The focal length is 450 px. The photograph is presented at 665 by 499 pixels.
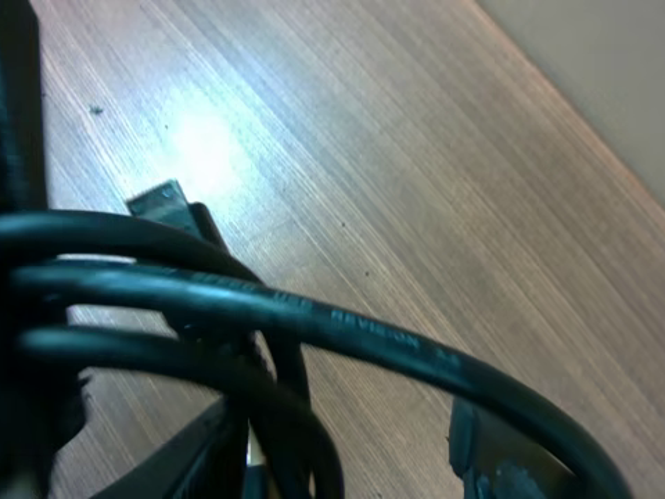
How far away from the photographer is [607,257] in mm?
369

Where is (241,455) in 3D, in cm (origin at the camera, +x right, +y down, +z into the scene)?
(-1.7, 4.0, 8.7)

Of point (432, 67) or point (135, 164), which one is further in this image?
point (432, 67)

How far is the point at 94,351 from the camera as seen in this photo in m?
0.06

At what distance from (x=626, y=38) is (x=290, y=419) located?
0.41 metres

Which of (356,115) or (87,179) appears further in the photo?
(356,115)

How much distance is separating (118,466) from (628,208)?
1.471 ft

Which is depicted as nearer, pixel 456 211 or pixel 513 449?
pixel 513 449

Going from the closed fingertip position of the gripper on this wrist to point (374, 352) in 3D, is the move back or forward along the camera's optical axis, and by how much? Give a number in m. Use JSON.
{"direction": "back", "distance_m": 0.040}

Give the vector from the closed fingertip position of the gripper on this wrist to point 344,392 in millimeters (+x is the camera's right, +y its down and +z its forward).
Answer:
(4, 68, 227)

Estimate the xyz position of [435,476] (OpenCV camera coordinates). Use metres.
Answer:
(0.072, 0.158, 0.309)

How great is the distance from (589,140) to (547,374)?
0.22m

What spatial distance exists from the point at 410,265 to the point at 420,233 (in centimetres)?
2.9

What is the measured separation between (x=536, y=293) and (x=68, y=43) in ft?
1.45

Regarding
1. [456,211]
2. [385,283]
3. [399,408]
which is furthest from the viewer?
[456,211]

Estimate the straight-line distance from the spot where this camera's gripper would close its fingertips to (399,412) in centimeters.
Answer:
24.3

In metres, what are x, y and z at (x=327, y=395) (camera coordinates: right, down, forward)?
(-0.003, 0.104, 0.320)

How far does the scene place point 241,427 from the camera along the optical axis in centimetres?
8.9

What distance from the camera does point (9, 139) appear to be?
0.06 meters

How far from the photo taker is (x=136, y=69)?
38.7 centimetres

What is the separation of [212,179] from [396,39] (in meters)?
0.22

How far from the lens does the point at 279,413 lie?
2.88 inches

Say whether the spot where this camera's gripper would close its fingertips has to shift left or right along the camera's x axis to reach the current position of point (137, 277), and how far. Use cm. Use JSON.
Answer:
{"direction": "left", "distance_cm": 2.8}

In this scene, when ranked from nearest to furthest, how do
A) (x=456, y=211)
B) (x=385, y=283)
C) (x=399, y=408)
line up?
(x=399, y=408), (x=385, y=283), (x=456, y=211)

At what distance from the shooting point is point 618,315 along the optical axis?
0.35 m

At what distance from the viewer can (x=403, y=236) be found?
1.183 feet

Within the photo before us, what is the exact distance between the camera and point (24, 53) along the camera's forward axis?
76mm
